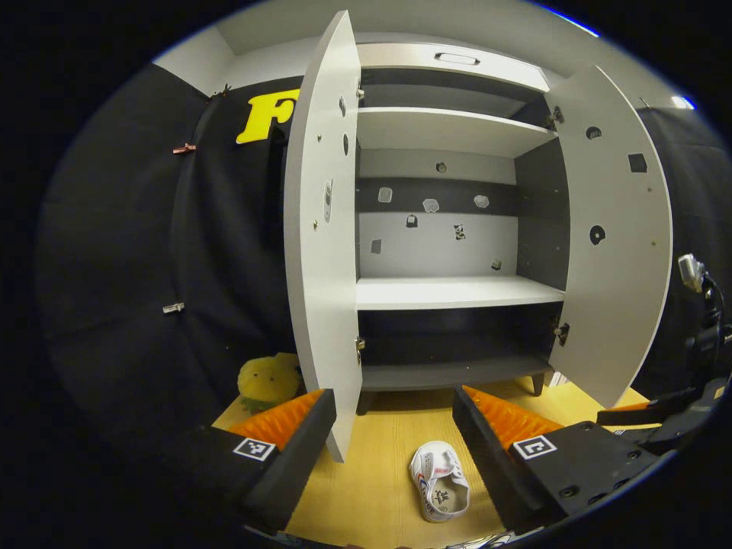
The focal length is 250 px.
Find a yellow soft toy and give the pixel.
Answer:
(268,380)

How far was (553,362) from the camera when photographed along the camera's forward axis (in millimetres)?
410

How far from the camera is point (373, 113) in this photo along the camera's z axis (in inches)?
16.51

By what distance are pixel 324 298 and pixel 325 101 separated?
0.809 ft

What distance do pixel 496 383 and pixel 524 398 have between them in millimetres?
111

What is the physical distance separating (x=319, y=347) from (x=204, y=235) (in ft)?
2.760

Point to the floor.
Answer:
(378, 472)

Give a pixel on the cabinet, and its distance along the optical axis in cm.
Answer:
(447, 229), 67.6 cm

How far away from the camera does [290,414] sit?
108mm

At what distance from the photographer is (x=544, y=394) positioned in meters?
0.451

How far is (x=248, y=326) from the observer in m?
0.847

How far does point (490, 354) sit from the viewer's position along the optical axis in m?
0.532

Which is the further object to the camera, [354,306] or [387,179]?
[387,179]

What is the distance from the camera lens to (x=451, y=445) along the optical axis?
0.368 m

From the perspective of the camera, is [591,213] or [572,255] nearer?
[591,213]

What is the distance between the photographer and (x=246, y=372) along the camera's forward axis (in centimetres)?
52.6

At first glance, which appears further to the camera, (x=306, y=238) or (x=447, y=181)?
(x=447, y=181)

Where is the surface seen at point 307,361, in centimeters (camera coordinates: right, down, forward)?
(-5.5, 8.9, 20.5)

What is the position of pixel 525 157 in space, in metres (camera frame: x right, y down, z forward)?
(0.454, -0.397, 0.522)

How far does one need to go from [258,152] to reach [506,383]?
1.201m
